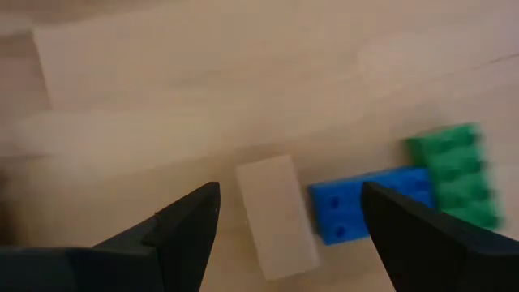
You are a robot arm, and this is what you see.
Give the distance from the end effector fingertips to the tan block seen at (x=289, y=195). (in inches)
1.2 inches
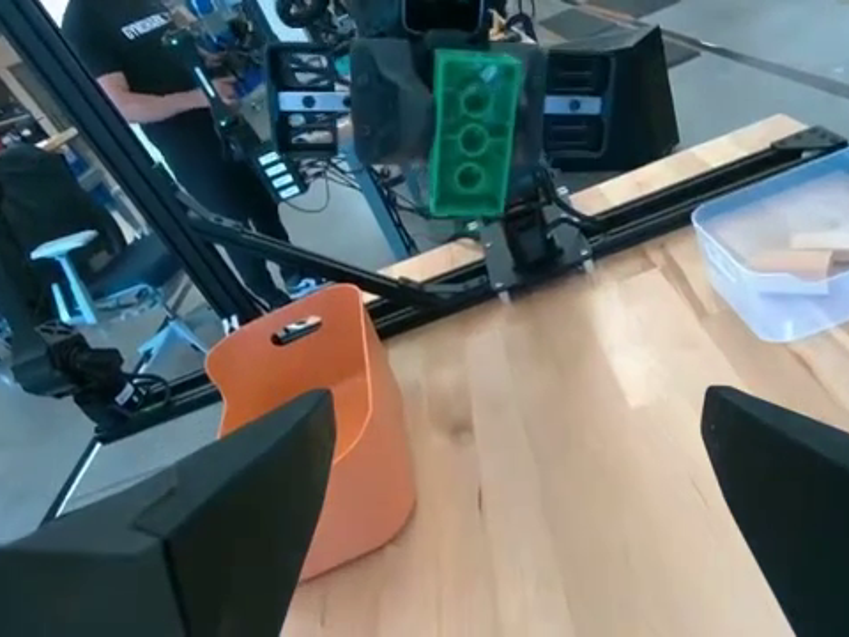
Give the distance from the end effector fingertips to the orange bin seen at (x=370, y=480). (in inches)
13.6 inches
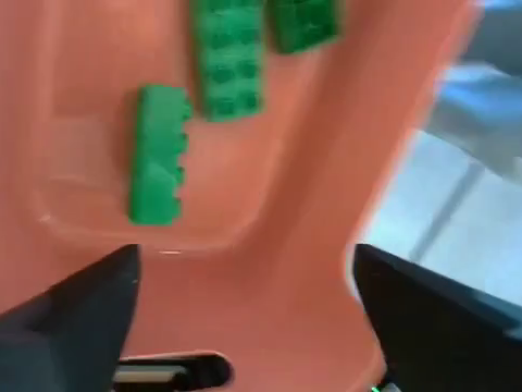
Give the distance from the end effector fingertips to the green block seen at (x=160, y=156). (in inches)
4.2 inches
